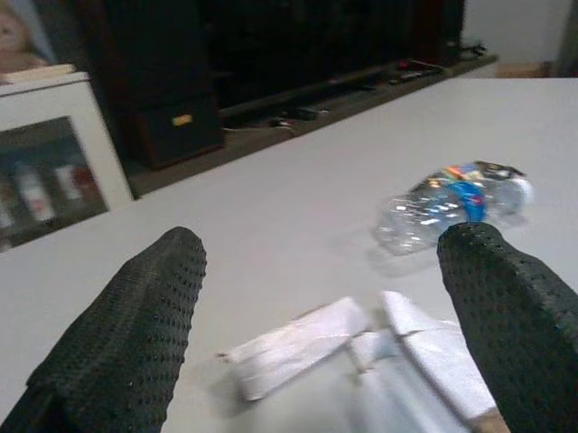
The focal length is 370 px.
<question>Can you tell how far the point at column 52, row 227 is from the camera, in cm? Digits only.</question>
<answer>86.6</answer>
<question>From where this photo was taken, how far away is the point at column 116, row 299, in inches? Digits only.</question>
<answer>2.6</answer>
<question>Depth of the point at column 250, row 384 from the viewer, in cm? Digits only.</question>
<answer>21.1</answer>
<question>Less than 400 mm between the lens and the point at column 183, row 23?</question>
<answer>no</answer>
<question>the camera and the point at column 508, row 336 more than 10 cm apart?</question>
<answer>no</answer>
